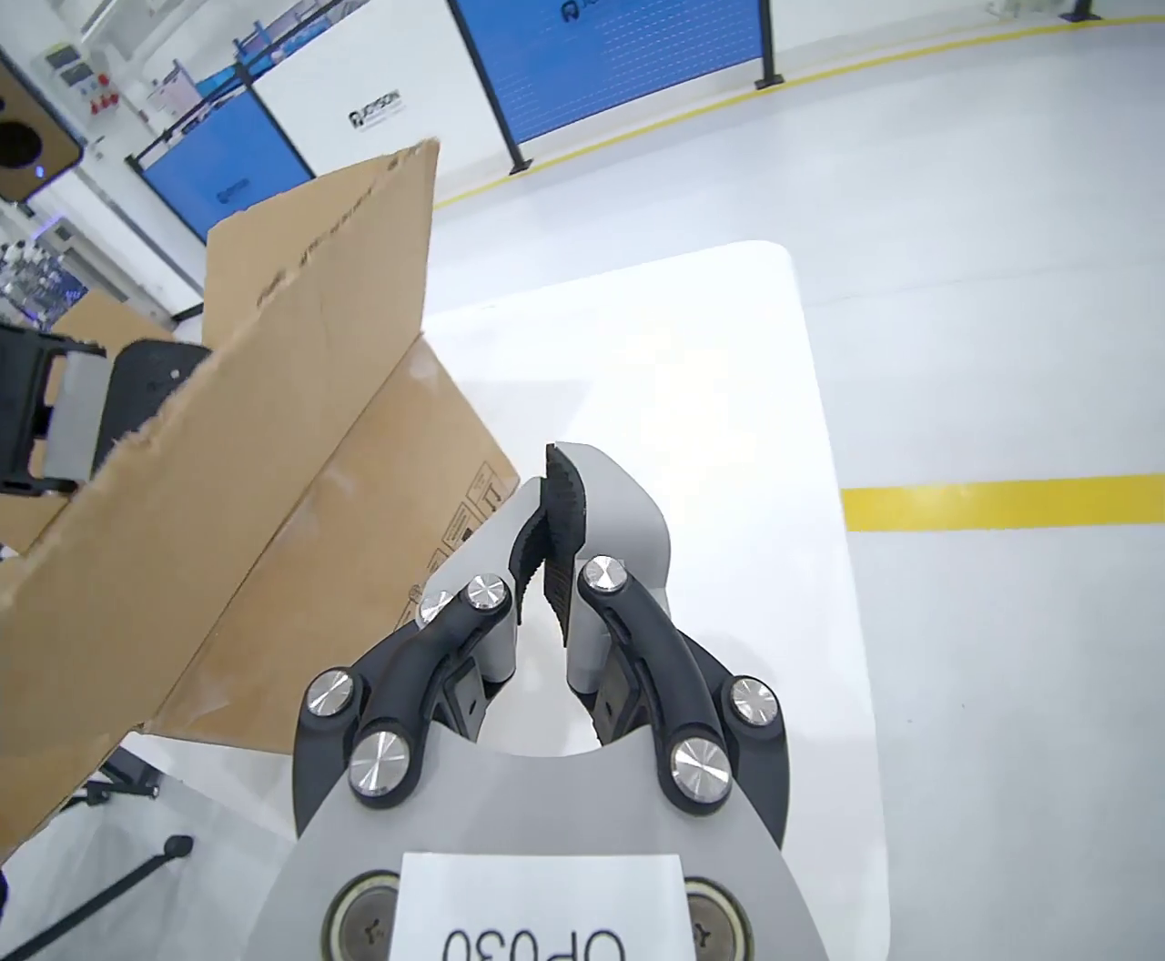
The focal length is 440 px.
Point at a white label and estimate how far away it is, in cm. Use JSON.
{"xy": [459, 905], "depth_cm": 4.7}
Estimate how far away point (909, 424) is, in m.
0.892
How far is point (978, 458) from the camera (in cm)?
79.8
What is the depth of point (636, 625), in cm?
7.6
